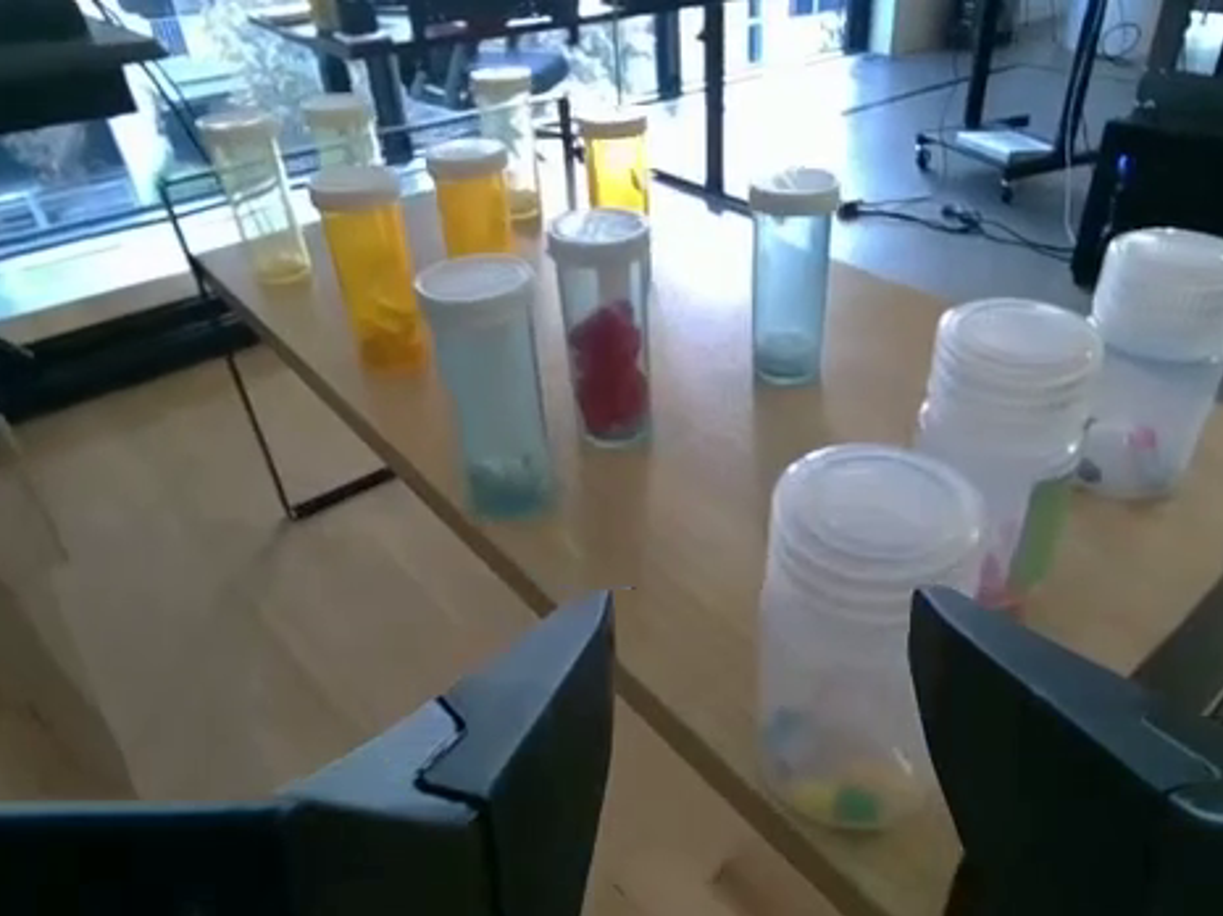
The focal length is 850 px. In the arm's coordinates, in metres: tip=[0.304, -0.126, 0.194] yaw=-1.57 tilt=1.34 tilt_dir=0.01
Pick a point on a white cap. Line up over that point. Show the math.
White cap: pixel (798, 193)
Going straight down, the gripper lands: below the image
Gap right in the image ≈ 0.018 m
Gap up in the image ≈ 0.156 m
Image right, in the arm's axes = (cos(yaw), sin(yaw)) = (cos(-1.57), sin(-1.57)) = (0.001, -1.000)
Image up, in the arm's axes = (-sin(yaw), cos(yaw)) = (1.000, 0.001)
Move = gap right × image right + gap up × image up = 0.018 × (0.001, -1.000) + 0.156 × (1.000, 0.001) = (0.156, -0.018) m
Goal = tip + move = (0.304, -0.126) + (0.156, -0.018) = (0.460, -0.144) m
Distance to move = √(0.156² + (-0.018)²) = 0.157 m
Already lined up (within 0.02 m)? 0.157 ≥ 0.02, so no
